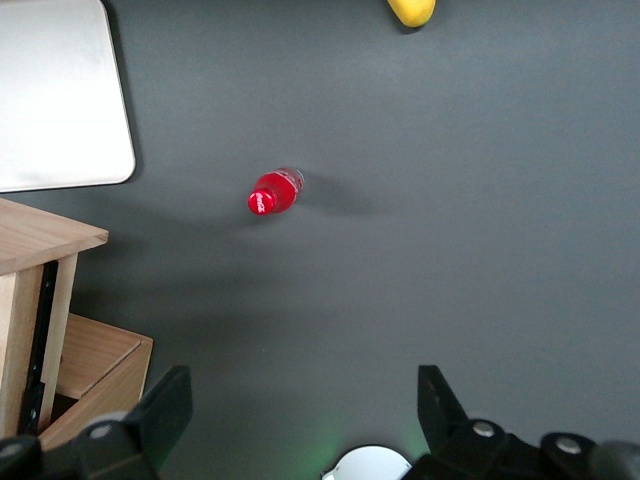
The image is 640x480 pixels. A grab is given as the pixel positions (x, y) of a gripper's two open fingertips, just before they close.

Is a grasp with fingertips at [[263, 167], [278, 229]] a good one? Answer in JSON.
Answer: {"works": true}

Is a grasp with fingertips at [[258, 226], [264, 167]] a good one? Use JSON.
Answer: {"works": true}

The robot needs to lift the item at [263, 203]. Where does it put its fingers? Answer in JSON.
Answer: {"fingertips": [[255, 177], [286, 215]]}

